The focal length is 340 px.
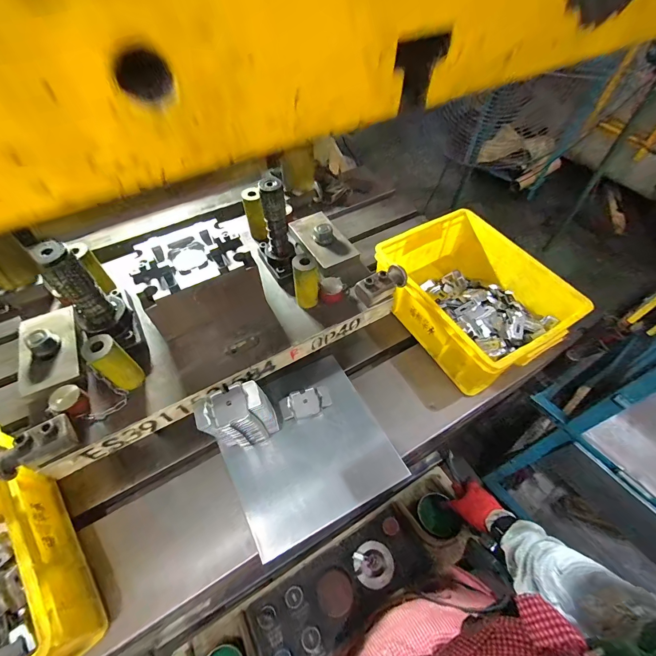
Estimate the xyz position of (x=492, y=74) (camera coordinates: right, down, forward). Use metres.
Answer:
(0.112, -0.172, 0.228)

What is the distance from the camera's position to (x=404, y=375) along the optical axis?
26.23 inches

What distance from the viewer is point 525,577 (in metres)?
0.42

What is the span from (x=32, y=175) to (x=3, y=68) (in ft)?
0.13

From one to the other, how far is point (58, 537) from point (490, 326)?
78.7 centimetres

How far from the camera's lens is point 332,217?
1.00 meters

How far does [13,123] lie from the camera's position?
0.13 metres

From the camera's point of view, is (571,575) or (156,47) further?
(571,575)

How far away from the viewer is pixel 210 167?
0.18 meters

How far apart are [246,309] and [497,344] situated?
1.494ft

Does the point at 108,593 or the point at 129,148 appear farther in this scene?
the point at 108,593

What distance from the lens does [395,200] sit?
0.97 meters

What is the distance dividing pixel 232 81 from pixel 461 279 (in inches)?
28.55

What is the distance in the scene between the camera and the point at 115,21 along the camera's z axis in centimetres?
12.2

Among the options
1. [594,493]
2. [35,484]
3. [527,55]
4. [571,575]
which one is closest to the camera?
[527,55]

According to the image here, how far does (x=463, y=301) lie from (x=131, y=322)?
638mm

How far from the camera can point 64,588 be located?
1.423ft

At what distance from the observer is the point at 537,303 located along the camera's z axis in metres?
0.71

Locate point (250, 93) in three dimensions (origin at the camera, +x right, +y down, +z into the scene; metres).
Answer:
(-0.037, -0.112, 0.161)

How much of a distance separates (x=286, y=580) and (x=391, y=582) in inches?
7.16

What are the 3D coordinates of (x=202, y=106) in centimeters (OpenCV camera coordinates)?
(-5.8, -10.2, 15.5)

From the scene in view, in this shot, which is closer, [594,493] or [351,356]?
[351,356]

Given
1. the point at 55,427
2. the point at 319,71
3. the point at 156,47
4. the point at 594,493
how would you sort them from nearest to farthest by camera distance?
the point at 156,47 → the point at 319,71 → the point at 55,427 → the point at 594,493
